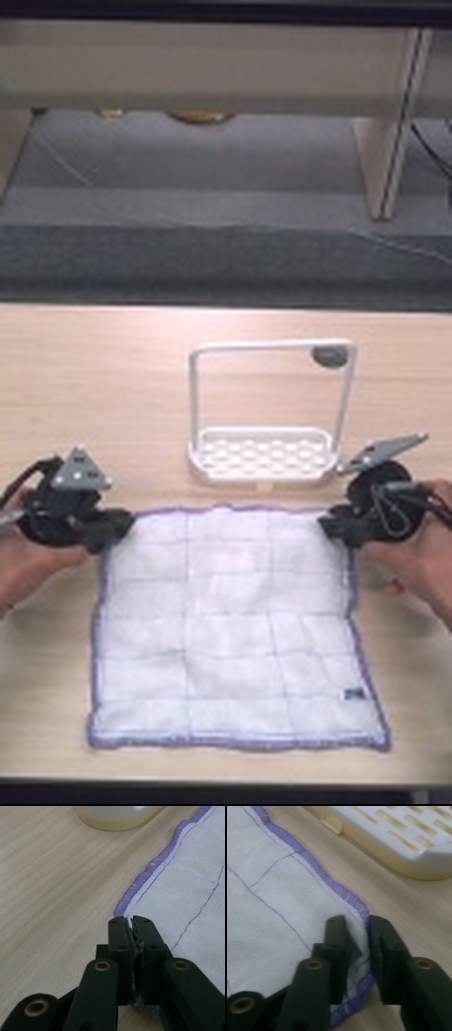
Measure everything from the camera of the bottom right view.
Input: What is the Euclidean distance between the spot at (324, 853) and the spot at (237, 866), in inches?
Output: 2.1 inches
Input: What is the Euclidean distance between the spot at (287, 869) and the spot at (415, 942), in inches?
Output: 3.2 inches
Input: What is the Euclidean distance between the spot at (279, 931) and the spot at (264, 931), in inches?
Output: 0.3 inches
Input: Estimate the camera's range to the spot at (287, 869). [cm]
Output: 11.0 centimeters
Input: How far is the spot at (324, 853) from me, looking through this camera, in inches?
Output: 5.4 inches
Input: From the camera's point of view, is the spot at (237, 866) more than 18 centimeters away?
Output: no
